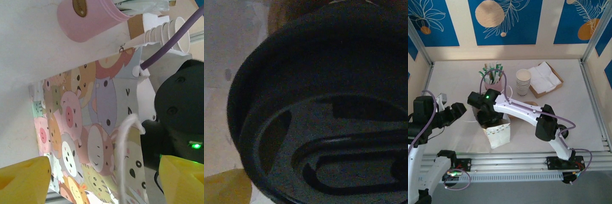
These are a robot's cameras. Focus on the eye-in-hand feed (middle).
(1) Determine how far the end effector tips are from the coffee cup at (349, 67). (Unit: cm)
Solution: Approx. 5.5 centimetres.
